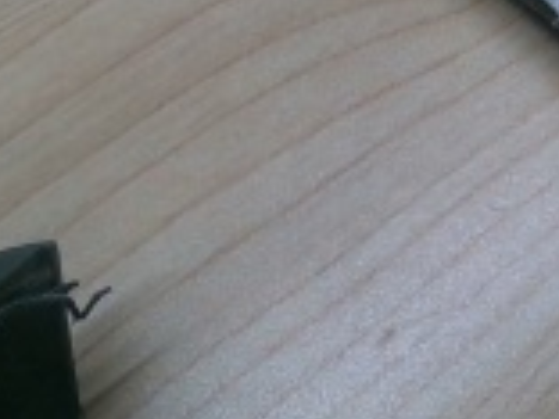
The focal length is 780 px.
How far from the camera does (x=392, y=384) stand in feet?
0.315

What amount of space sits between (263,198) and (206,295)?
1.6 cm

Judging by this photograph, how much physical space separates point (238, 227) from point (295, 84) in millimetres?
25

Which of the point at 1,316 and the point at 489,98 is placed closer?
the point at 1,316

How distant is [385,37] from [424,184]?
0.088 feet

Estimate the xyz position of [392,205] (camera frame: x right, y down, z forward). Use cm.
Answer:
(1.6, 0.0, 10.7)

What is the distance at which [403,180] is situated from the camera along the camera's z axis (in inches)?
4.28

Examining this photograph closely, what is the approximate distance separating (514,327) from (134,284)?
0.050 meters

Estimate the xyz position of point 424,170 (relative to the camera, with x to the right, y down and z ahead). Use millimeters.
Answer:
(21, -6, 109)

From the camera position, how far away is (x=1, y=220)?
11.3cm

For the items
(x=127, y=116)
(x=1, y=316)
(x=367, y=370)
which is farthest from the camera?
(x=127, y=116)

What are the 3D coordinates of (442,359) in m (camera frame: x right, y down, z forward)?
(0.021, 0.019, 0.097)

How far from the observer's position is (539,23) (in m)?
0.119

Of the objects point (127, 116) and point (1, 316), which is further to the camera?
point (127, 116)

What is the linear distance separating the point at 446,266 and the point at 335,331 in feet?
0.057

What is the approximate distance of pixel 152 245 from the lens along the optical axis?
0.108m

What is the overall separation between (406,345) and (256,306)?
0.020m

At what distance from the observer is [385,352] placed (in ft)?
0.321

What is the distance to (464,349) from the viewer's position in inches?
3.81

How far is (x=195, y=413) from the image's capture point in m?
0.097

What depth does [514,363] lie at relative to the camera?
3.75 inches

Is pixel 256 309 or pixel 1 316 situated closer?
pixel 1 316

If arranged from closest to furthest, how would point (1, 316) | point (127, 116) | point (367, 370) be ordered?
point (1, 316)
point (367, 370)
point (127, 116)
